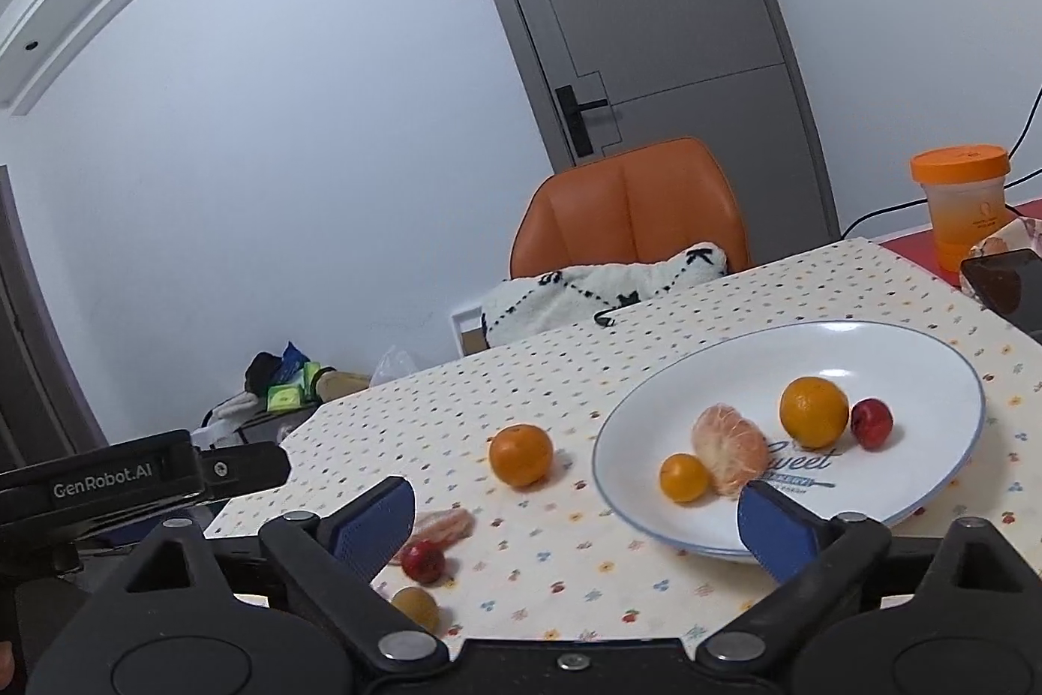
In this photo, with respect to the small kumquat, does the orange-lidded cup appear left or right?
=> right
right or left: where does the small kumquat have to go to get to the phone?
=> right
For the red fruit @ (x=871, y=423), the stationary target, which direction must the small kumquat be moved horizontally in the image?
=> right
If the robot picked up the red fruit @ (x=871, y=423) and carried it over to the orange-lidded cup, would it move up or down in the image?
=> up
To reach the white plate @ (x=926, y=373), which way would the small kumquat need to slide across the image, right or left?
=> right
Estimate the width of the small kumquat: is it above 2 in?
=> No.
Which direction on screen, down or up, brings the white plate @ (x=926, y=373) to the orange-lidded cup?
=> up
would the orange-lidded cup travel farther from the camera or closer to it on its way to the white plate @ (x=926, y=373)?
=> closer
